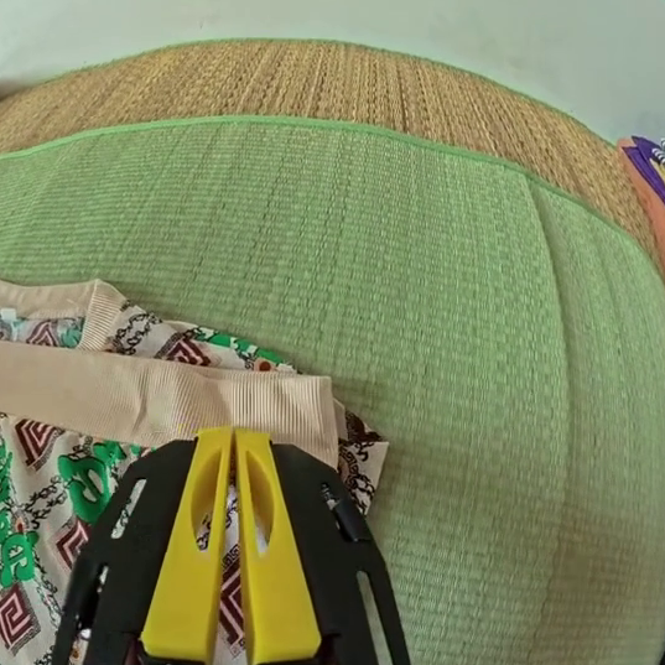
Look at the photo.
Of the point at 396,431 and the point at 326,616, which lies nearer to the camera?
The point at 326,616

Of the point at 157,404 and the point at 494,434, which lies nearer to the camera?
The point at 157,404

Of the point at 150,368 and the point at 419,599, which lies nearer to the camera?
The point at 419,599

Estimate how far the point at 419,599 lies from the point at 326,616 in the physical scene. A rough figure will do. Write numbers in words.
Six inches

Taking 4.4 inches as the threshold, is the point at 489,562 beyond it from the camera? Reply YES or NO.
YES

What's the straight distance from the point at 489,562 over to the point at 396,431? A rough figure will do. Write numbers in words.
Four inches

